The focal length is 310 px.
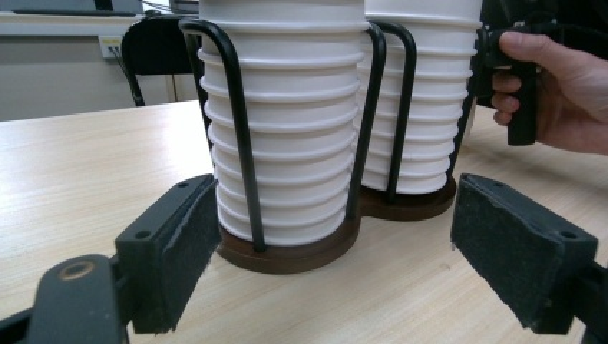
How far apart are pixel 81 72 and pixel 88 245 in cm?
134.6

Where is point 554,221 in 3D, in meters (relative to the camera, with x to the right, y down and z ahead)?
(0.057, 0.011, 0.070)

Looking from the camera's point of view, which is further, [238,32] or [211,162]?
[211,162]

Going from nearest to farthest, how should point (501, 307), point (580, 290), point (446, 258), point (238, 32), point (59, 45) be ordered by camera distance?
point (580, 290) → point (238, 32) → point (501, 307) → point (446, 258) → point (59, 45)

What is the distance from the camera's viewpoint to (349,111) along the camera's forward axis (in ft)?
0.529

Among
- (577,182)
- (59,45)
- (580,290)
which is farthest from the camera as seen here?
(59,45)

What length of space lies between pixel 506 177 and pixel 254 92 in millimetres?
262

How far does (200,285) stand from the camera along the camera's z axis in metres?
0.166

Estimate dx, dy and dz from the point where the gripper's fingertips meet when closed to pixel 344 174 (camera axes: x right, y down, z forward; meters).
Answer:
(0.014, -0.005, 0.069)

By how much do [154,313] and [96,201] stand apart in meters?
0.208

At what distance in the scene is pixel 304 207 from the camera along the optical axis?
0.556 ft

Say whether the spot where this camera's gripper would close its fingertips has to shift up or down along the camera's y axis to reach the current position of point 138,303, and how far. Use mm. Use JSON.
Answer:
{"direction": "down", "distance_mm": 22}

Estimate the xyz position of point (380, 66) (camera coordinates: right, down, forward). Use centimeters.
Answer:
(4.1, -5.5, 16.2)

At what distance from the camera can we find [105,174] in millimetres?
273

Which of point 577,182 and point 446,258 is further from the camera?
point 577,182

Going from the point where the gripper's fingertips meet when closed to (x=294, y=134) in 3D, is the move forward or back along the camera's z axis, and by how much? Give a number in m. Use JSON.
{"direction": "forward", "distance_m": 0.034}

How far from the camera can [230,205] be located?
0.180 meters

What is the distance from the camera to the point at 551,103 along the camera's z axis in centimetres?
28.0

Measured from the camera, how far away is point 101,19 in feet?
3.865

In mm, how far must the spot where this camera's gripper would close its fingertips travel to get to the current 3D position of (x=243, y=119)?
55

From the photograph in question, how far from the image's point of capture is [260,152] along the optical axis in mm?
152

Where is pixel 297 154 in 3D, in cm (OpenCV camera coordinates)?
(-0.2, -0.9, 15.2)

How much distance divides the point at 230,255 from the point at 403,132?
131mm

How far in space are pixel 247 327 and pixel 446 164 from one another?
171mm

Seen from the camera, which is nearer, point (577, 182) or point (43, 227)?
point (43, 227)

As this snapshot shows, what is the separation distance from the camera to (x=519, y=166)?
12.14 inches

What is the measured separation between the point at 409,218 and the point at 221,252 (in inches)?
5.14
